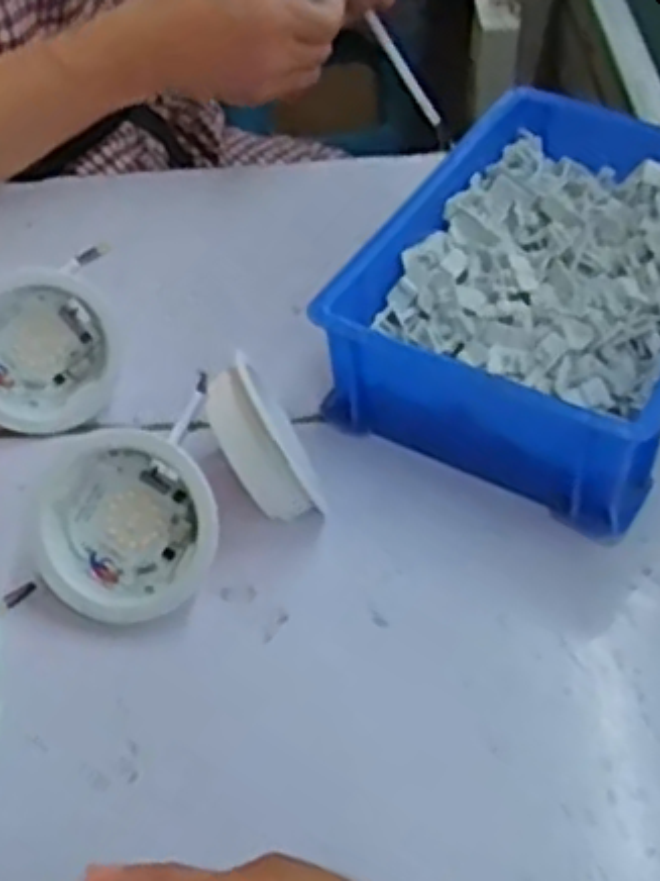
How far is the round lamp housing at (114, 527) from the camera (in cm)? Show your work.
Edge pixels: (124, 429), (124, 625)
Actual span ~ 7.6 cm
Span in pixels = 625 - 429 = 196 px
Focal length ~ 1130 px
Distance from the camera = focal length * actual span / span in pixels = 1130 * 7.6 / 196 = 43.8 cm
